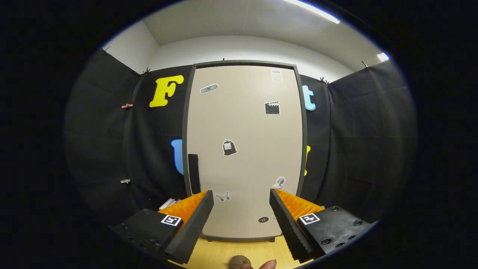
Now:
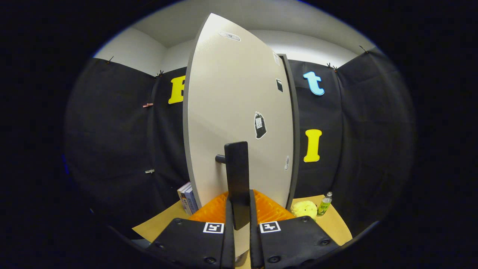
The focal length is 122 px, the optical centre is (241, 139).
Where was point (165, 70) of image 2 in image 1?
[151, 69]
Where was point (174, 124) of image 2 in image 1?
[153, 129]
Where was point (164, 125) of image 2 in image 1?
[143, 129]
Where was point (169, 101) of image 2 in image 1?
[150, 104]
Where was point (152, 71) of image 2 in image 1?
[139, 68]
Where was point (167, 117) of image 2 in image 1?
[146, 121]
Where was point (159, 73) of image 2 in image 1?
[145, 71]
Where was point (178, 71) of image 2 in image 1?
[165, 72]
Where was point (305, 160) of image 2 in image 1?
hidden
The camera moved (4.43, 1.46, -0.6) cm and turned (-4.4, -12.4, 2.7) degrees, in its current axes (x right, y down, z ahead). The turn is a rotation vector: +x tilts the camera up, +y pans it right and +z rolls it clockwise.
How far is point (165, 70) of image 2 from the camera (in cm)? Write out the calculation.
In image 1: (151, 69)
Lens distortion: too large to triangulate
Estimated depth ≈ 91.5 cm
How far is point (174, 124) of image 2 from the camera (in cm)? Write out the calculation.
In image 1: (153, 129)
Lens distortion: too large to triangulate
Estimated depth ≈ 92.5 cm
